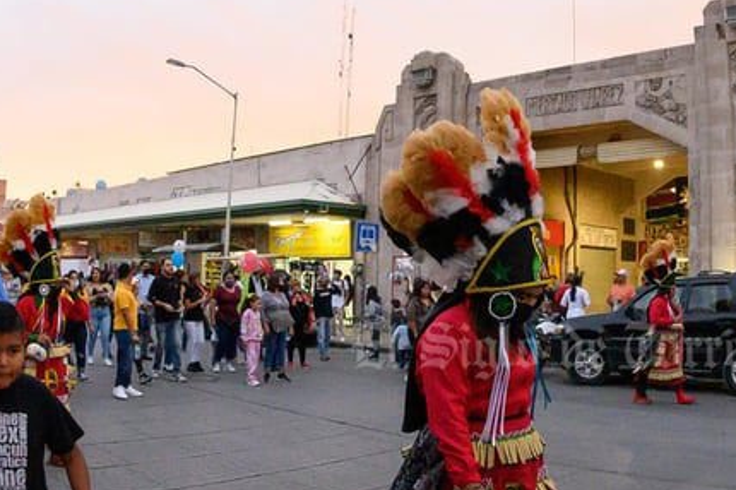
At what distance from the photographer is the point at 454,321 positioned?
11.4ft

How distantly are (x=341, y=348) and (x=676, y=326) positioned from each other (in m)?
12.2

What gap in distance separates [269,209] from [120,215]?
13489mm

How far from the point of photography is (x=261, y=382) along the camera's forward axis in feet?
46.3

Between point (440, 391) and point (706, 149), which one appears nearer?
point (440, 391)

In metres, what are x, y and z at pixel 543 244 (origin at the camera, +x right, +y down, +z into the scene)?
(0.75, 0.00, 3.67)

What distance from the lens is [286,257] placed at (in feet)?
104

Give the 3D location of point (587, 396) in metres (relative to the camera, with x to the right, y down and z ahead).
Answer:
(3.27, 2.26, 12.78)

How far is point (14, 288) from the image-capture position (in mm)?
17107

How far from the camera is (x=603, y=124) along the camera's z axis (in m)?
22.9

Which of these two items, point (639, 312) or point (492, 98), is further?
point (639, 312)

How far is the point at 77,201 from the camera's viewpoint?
4861 centimetres

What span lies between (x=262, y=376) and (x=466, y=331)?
11940 mm

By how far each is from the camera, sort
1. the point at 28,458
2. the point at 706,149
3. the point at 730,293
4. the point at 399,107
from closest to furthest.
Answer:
the point at 28,458 < the point at 730,293 < the point at 706,149 < the point at 399,107

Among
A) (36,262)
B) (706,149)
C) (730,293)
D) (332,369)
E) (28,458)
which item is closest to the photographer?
(28,458)

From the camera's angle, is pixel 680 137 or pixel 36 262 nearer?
pixel 36 262

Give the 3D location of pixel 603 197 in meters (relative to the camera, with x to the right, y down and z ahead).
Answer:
(7.45, -1.49, 27.12)

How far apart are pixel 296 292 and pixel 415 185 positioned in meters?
14.3

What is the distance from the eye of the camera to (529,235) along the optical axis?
353cm

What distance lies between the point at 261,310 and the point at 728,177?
11.8m

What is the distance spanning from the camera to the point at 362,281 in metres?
27.9

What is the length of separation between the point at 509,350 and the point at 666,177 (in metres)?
26.1

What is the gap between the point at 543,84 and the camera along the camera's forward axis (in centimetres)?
2394
